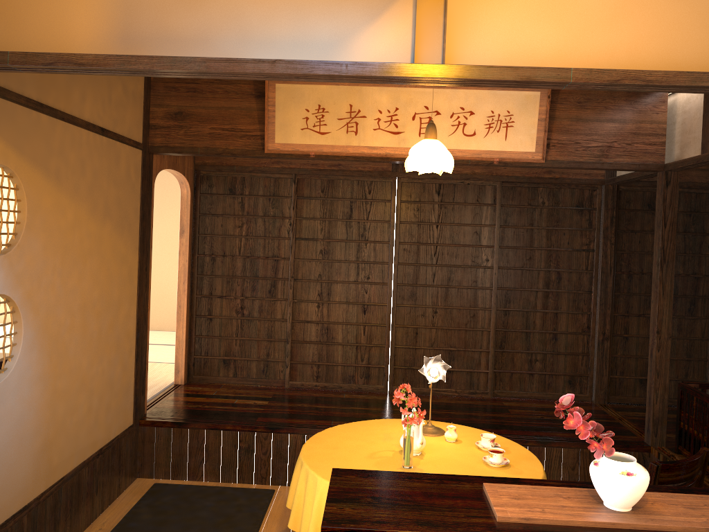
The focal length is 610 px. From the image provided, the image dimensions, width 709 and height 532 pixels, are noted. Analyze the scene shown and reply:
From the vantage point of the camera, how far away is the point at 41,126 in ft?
10.3

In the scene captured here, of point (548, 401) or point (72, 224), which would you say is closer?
point (72, 224)

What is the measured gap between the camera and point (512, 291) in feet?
18.7

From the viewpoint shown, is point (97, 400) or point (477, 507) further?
point (97, 400)

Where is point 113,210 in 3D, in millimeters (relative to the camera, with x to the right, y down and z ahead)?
(-1581, -245, 4034)

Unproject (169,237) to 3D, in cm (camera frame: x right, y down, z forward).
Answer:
(-262, -15, 870)

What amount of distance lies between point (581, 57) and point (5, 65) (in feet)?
6.83

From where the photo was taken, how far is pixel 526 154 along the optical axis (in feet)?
14.6

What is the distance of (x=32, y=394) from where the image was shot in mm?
3151

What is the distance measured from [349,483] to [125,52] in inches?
70.7

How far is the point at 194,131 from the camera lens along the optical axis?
456cm

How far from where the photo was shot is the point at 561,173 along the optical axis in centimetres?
561

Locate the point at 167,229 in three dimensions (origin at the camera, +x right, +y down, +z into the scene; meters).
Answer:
(-2.64, -0.26, 8.70)

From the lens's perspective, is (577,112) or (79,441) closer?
(79,441)

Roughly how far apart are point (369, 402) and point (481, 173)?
7.53ft

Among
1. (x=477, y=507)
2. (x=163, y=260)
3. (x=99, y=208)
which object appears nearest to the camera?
(x=477, y=507)

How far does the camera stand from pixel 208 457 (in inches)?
181

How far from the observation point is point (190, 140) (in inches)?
180

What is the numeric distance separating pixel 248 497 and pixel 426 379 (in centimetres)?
203

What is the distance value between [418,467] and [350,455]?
0.38 meters

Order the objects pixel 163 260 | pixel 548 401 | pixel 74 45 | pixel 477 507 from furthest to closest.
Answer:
1. pixel 163 260
2. pixel 548 401
3. pixel 74 45
4. pixel 477 507

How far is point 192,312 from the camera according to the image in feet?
19.0

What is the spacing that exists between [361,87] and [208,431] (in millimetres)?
2773
